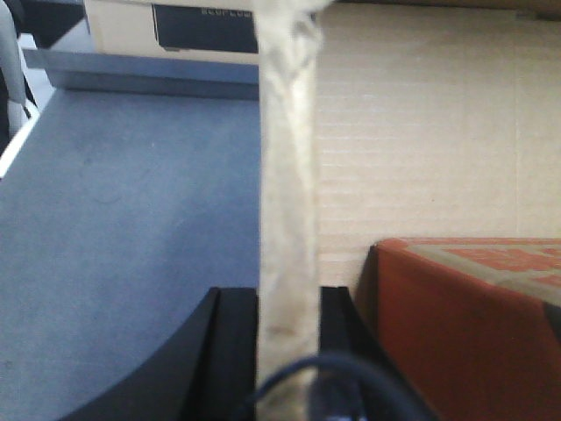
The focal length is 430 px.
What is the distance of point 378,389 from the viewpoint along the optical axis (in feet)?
0.231

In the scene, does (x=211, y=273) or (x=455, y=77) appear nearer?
(x=455, y=77)

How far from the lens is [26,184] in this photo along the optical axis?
2.178 feet

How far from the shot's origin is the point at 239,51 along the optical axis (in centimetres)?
78.4

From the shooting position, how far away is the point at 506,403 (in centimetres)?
13.6

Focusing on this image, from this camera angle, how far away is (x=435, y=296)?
0.170 meters

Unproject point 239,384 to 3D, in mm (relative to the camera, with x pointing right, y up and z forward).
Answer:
(-5, -33, 75)

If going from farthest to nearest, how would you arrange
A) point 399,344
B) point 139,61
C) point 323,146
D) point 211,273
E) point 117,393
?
point 139,61 → point 211,273 → point 323,146 → point 399,344 → point 117,393

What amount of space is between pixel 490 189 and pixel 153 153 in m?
0.568

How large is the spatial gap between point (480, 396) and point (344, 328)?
0.095 meters

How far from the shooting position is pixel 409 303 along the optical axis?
0.627 feet

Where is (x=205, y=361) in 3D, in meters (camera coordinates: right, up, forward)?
(-0.012, -0.031, 0.079)

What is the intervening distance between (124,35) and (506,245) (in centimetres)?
71.3

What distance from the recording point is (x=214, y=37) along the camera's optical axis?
769 millimetres

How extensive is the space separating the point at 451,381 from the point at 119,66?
75.9cm

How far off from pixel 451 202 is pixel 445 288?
112 millimetres

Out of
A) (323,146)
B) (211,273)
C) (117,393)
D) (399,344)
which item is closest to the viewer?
(117,393)

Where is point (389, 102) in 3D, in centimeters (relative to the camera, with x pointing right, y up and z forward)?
(7.0, 5.3, 25.5)

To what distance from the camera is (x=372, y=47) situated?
253mm

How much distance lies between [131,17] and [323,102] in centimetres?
61.8

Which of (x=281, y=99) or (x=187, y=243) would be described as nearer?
(x=281, y=99)

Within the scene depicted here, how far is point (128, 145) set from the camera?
2.412 ft

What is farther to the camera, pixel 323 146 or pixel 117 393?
pixel 323 146
